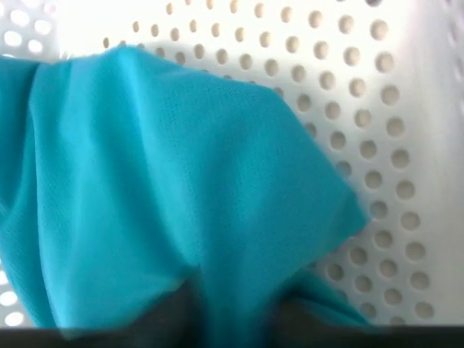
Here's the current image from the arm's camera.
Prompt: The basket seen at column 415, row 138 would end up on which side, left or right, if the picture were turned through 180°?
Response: Left

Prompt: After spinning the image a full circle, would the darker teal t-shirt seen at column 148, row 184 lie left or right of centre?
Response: Left

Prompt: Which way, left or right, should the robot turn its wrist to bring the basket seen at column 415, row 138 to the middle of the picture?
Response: Right

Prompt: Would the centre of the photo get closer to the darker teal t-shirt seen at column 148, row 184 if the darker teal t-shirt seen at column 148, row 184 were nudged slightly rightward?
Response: Yes

